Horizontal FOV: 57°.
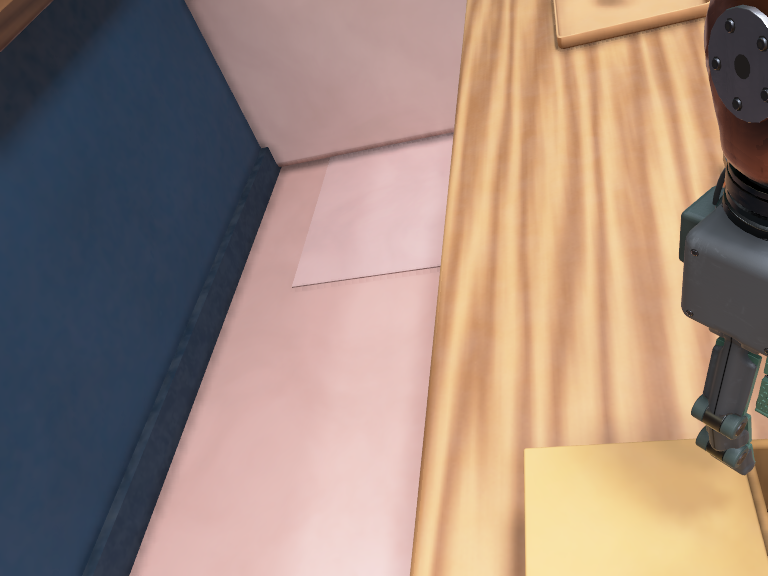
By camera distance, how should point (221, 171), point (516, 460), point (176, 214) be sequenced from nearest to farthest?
point (516, 460) < point (176, 214) < point (221, 171)

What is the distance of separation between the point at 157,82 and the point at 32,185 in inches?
26.43

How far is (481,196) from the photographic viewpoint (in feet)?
3.46

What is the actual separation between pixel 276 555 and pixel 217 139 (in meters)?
1.45

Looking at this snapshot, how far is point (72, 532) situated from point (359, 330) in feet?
2.95

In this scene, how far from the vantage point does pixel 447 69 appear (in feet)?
7.97

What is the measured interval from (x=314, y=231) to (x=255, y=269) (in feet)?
0.80

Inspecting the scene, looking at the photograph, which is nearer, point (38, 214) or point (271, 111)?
point (38, 214)

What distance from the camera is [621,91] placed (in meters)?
1.13

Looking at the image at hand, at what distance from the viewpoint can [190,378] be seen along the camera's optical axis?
2.07 m

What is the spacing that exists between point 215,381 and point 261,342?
0.590 ft

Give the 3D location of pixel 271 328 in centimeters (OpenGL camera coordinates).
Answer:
(-35.2, -12.7, -219.1)

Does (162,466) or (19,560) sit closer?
(19,560)

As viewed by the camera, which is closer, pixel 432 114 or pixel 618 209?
pixel 618 209

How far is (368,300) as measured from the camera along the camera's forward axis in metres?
2.14

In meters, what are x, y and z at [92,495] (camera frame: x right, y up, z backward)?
(-0.698, -0.497, -1.678)

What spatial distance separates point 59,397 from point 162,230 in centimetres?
63.3

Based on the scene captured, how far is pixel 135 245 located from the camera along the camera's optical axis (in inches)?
76.88

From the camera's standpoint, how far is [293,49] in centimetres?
244.7

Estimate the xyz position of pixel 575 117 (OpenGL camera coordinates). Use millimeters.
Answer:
(306, 273, -1121)

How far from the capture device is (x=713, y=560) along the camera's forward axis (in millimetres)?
471

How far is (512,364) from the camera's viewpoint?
819mm

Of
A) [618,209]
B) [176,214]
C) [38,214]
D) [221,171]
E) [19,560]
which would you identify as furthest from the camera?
[221,171]
